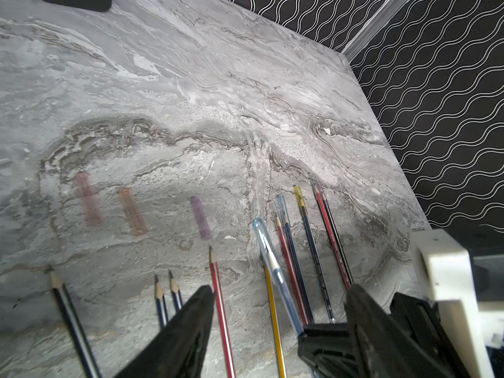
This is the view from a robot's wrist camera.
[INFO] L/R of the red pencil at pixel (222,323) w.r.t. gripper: Left
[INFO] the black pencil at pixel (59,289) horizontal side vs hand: Left
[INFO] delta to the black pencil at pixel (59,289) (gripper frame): 0.170 metres left, 0.055 metres down and 0.046 metres forward
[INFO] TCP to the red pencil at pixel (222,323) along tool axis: 0.067 metres
